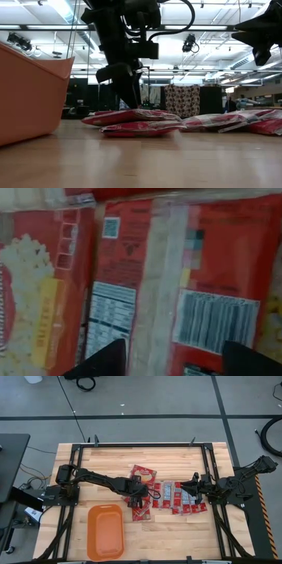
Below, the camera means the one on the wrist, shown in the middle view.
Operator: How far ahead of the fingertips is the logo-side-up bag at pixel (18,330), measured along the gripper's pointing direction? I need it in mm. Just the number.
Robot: 70
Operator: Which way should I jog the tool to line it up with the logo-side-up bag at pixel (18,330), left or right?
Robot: left
